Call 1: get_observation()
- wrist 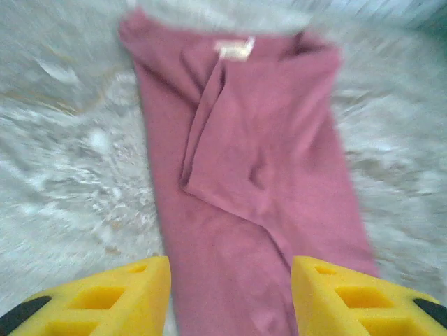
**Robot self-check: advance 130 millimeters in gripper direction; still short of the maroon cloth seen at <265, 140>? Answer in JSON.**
{"result": true}

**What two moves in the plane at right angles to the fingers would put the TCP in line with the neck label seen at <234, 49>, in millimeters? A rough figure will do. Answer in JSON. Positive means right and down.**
{"right_mm": 4, "down_mm": -60}

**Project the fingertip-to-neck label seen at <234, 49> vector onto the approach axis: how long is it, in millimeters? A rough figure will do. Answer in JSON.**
{"result_mm": 261}

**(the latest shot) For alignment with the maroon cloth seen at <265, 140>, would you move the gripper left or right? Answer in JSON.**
{"result": "right"}

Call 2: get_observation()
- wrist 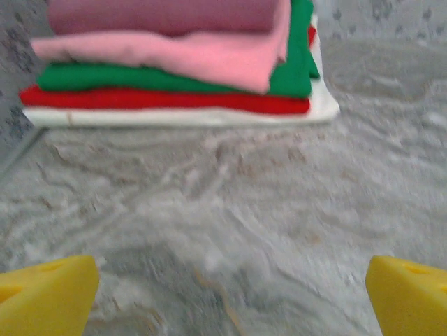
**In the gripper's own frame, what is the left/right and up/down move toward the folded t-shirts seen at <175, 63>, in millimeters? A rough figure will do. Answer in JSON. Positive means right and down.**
{"right_mm": -44, "down_mm": -53}

